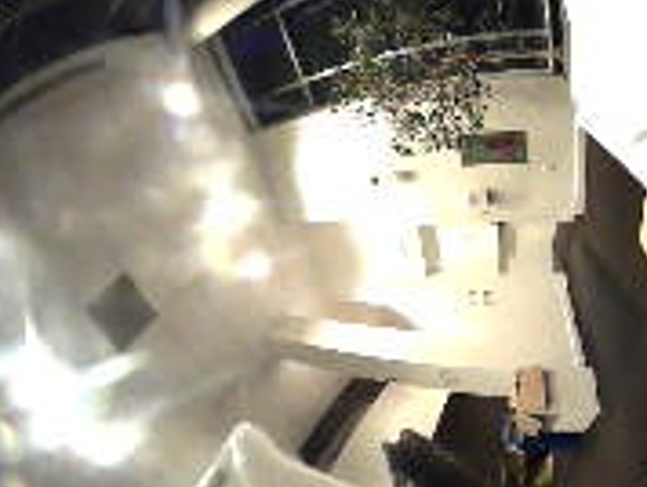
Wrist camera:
Now find how far the point at (477, 452) is from the point at (278, 241). Report lengths in m. A rough figure will do. Just the number.
3.7
how far the point at (452, 434) from the point at (525, 347)
Report lengths in m. A rough figure will do. Just the number.
1.9
Am I right that the point at (452, 434) is closer to the camera than the point at (499, 263), or not?
No
How much more distant than the point at (441, 372) is the point at (477, 452) (m)? A rough figure will do. Just the number.
0.3
Would you say the point at (597, 245) is behind the point at (278, 241), depth-wise, from the camera's view?
No
